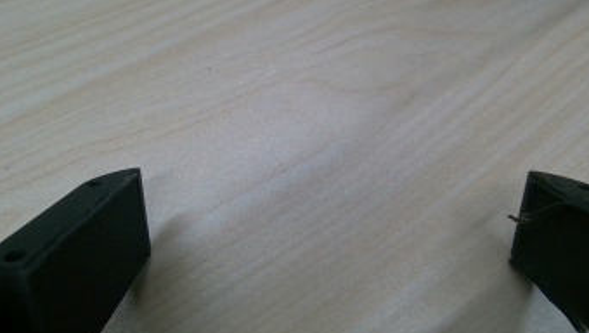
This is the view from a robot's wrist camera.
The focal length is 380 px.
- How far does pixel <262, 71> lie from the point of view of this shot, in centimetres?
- approximately 12.4 centimetres
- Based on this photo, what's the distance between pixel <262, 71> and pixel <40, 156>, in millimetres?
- approximately 72 millimetres
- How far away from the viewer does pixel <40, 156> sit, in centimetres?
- approximately 11.1 centimetres
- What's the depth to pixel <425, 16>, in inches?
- approximately 5.3 inches
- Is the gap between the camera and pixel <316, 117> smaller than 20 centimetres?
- yes
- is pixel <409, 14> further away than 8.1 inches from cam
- no
